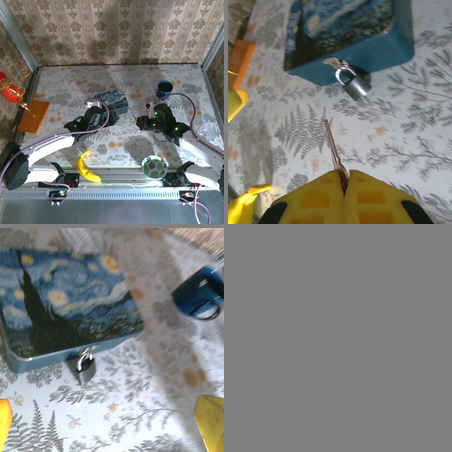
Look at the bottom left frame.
- Is the tiny padlock at <85, 367> to the gripper's left or to its right?
- Left, judging by the image.
- Along the approach direction, how far is the tiny padlock at <85, 367> past the fingertips?
- About 131 mm.
